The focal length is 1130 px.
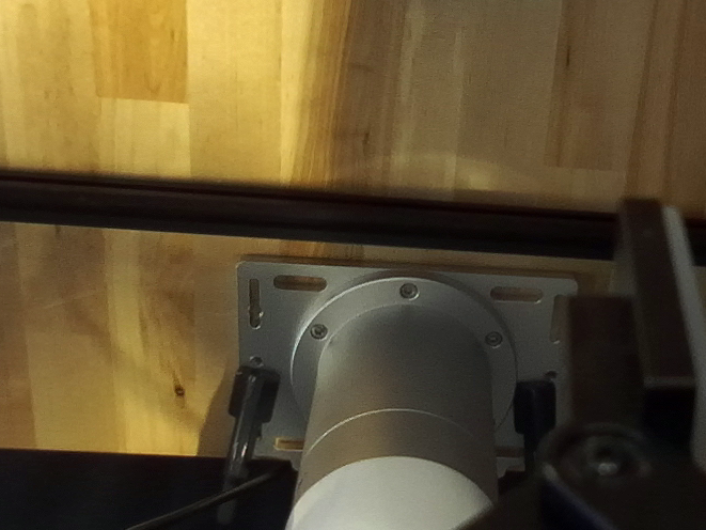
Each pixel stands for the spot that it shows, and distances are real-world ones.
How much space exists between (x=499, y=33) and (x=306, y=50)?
97 mm

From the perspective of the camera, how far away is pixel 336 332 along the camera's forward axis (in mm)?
587

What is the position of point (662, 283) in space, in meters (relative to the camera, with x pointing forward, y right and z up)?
(0.117, 0.033, -0.002)

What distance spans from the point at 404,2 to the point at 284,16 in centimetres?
5.9

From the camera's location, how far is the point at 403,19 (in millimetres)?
560

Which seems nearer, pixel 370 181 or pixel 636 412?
pixel 636 412

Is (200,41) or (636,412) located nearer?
(636,412)

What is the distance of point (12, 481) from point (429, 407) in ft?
2.311

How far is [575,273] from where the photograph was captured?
1.986 ft

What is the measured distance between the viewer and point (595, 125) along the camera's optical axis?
578 mm

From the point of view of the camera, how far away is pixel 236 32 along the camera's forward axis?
1.866 ft

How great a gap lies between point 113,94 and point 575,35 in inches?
9.16

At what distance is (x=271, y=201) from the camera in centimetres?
59.7

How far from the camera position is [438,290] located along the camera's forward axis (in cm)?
60.8

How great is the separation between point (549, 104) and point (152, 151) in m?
0.205

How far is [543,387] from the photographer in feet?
2.071

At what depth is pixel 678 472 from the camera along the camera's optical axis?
0.319 feet

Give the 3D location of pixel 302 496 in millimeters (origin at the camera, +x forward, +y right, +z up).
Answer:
(474, -19, -95)

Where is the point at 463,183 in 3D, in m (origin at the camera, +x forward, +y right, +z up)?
(0.594, 0.059, 0.043)

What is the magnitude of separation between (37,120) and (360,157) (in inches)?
6.34
